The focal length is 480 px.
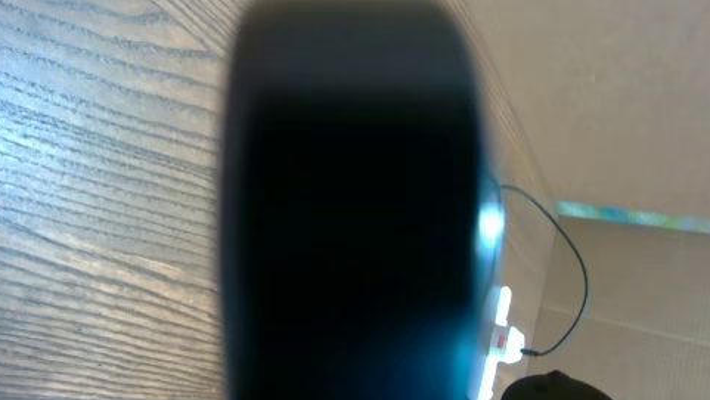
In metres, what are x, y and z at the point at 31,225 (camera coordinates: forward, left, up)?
(0.191, 0.137, -0.011)

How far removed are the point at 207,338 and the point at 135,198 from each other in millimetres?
100

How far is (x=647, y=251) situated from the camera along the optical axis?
101.3cm

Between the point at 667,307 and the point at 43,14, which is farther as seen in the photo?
the point at 667,307

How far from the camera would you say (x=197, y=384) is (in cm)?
7.7

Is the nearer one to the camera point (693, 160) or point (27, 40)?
point (27, 40)

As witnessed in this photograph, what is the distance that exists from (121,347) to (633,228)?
1.064 metres

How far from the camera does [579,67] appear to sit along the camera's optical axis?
614 mm

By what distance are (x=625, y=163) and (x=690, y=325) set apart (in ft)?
1.207

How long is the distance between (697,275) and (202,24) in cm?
104.3

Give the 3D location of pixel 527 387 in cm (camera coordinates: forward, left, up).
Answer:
(26.1, -9.1, -10.0)

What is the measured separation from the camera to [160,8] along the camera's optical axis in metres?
0.231

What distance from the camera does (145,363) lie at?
0.245 m

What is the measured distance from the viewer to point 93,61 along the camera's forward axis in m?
0.206

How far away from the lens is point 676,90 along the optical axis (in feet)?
1.989

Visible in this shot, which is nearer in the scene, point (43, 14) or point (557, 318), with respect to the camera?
point (43, 14)

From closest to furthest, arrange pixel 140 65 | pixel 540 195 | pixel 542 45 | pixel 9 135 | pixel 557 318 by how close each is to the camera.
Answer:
pixel 9 135 < pixel 140 65 < pixel 542 45 < pixel 540 195 < pixel 557 318

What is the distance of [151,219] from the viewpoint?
0.239 meters

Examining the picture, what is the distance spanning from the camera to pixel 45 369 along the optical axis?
0.201 metres

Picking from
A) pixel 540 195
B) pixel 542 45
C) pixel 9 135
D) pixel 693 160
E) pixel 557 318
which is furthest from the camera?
pixel 557 318

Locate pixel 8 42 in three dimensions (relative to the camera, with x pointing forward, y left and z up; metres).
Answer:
(0.177, 0.137, 0.062)

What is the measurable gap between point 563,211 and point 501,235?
0.417 metres

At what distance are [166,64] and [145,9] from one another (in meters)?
0.027
